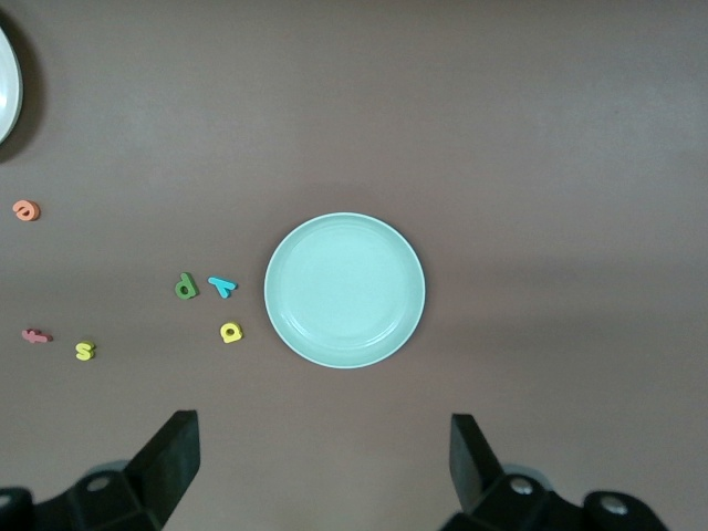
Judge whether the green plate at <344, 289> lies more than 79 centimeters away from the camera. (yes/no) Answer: No.
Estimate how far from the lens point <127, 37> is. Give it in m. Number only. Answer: 0.499
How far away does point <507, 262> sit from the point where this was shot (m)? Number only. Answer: 0.542
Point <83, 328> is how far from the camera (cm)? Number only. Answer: 57.3
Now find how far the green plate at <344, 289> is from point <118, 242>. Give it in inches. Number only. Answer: 11.7
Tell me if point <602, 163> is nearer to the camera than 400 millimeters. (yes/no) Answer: No.
